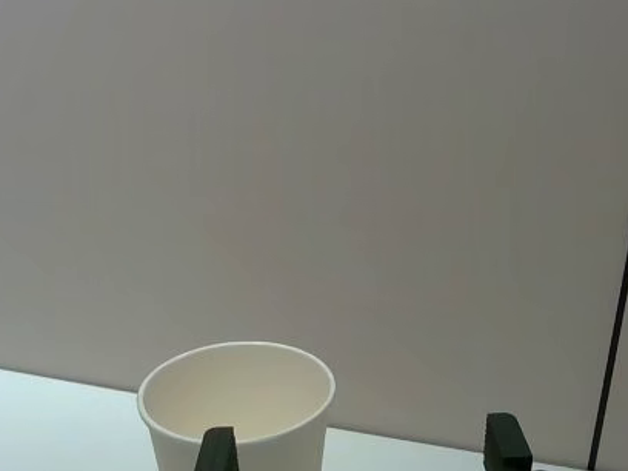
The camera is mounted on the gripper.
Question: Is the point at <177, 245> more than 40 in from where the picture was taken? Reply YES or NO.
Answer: NO

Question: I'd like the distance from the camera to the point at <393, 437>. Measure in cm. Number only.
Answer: 42.1

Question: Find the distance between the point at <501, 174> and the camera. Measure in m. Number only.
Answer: 0.341

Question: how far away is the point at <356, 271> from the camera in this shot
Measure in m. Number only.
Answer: 0.390

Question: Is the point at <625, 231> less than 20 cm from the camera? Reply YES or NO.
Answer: NO

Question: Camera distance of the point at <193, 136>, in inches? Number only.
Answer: 15.7

